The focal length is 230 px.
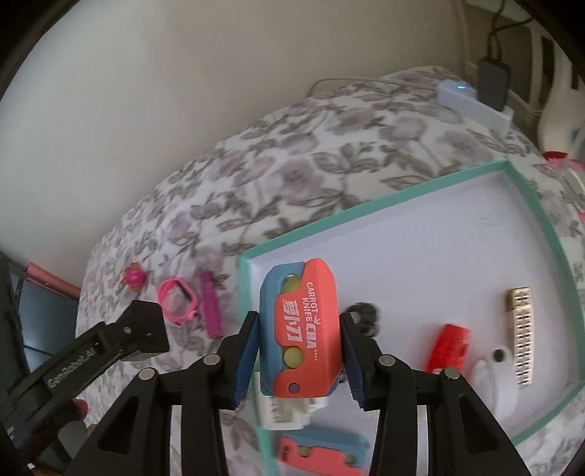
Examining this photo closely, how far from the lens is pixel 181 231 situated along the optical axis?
331 millimetres

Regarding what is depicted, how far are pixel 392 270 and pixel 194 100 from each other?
0.464 m

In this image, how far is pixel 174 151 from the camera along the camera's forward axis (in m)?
0.429

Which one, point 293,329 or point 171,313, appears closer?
point 293,329

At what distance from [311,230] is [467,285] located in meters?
0.145

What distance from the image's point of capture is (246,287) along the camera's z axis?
20.7cm

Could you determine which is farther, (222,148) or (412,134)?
(222,148)

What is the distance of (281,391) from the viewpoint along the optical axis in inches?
3.54

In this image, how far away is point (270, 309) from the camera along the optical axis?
0.362 feet

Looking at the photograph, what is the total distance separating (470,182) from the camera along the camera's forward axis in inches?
6.24

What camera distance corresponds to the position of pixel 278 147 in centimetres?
30.6

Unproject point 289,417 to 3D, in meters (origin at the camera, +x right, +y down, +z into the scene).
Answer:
(-0.006, 0.122, 0.142)

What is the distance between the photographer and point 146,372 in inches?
2.42

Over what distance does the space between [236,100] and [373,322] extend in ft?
1.473

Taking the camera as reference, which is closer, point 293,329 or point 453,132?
point 293,329

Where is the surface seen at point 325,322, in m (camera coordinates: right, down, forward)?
(0.014, 0.030, 0.101)

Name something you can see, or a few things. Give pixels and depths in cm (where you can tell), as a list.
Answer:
- white block (285, 412): 14.4 cm
- white box (471, 100)
- teal-rimmed white tray (384, 200): 17.6 cm
- red-and-blue carrot knife toy (302, 330): 10.1 cm
- beige strip (521, 338)

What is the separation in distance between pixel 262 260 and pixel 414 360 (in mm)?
168
